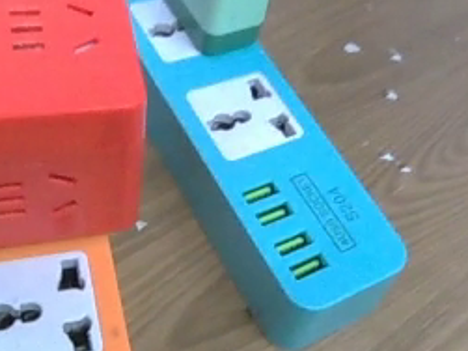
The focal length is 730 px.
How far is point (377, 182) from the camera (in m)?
0.306
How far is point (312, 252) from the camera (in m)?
0.241
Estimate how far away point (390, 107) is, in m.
0.335
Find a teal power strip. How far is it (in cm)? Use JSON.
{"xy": [299, 232], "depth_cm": 24.4}
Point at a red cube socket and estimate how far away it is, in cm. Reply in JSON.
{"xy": [17, 75], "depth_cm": 17.9}
